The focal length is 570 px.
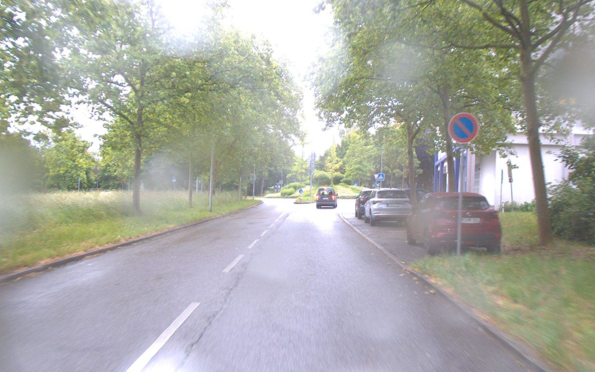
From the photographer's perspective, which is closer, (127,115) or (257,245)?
(257,245)

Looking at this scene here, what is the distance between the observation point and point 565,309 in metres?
6.42

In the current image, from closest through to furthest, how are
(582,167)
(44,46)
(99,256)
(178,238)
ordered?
(99,256)
(44,46)
(178,238)
(582,167)

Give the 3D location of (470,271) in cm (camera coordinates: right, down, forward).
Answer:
(283, 134, 922)

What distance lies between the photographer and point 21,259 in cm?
1042

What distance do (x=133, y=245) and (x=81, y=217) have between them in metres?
5.58

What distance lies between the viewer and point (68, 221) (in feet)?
63.1

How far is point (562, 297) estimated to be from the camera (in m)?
6.90

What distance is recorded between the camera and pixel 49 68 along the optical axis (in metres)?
15.2

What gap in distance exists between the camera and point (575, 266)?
389 inches

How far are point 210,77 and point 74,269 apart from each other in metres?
15.7

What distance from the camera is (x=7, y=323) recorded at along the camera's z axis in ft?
21.6

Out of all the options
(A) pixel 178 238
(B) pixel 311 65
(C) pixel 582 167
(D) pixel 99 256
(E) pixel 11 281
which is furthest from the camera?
(B) pixel 311 65

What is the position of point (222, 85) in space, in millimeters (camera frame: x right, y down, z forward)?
(-3870, -4973, 29501)

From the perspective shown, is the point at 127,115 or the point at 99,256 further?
the point at 127,115

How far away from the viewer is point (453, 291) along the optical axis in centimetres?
803

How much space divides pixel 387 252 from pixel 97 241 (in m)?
7.24

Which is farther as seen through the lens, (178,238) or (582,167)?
(582,167)

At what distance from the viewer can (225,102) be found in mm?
26834

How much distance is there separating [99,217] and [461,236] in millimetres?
15676

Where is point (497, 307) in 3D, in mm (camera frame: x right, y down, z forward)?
(2362, 1360, 6667)

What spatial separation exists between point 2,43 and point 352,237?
37.0ft

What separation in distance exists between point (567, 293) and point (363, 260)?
5.80m
